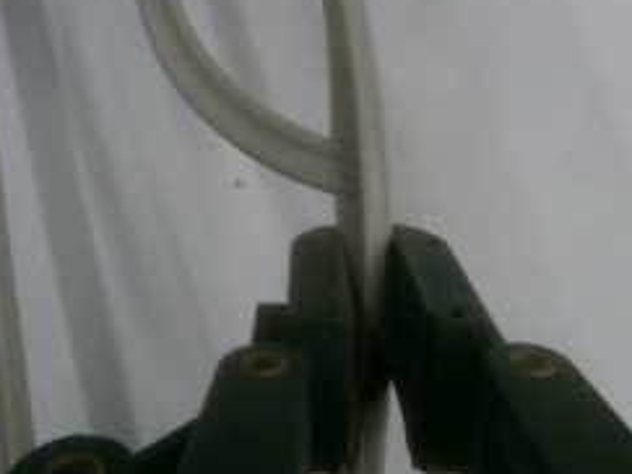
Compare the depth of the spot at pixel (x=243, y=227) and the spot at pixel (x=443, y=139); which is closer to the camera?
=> spot at pixel (x=243, y=227)
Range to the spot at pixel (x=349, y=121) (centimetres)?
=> 9.5
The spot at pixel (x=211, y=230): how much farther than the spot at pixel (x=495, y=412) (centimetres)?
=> 11.2
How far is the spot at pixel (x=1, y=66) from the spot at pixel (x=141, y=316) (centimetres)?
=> 8.4
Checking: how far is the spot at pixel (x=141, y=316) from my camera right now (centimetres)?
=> 16.6
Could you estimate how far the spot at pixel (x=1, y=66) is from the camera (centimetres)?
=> 16.4
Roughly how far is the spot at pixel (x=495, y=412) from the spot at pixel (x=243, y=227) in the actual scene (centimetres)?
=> 12.5
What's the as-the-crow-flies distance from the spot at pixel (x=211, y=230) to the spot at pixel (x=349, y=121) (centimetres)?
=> 9.2
